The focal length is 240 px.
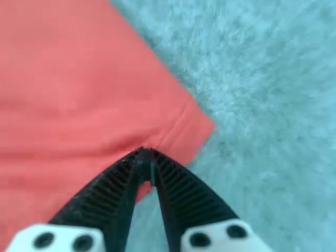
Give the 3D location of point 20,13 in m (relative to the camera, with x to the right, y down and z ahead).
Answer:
(-0.071, -0.053, 0.117)

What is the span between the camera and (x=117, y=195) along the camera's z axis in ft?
0.314

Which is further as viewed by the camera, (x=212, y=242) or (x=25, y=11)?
(x=25, y=11)

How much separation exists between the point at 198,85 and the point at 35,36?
9.0 cm

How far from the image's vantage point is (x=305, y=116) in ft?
0.532

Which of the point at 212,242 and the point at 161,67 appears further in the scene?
the point at 161,67

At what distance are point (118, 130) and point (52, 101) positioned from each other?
3.7cm

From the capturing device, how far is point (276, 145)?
16.3 cm

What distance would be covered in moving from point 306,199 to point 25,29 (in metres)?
0.212

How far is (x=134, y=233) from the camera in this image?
0.521 feet

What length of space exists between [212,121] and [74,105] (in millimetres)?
81

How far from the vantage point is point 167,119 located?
0.136 meters

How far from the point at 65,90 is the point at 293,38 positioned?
5.39 inches

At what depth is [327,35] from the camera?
15.1 centimetres

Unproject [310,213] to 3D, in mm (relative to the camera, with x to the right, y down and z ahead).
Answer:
(112, 70, 184)

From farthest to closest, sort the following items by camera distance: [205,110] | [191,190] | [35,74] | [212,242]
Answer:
[205,110], [35,74], [191,190], [212,242]

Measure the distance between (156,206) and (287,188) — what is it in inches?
3.79

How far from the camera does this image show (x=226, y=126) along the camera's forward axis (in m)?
0.152

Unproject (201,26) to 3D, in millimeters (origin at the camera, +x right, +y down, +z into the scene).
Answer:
(21, -55, 136)

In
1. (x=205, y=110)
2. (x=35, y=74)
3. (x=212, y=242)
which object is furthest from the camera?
(x=205, y=110)

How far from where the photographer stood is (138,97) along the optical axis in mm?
133

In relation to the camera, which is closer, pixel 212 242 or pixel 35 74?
pixel 212 242

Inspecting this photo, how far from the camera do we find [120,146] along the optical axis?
136mm
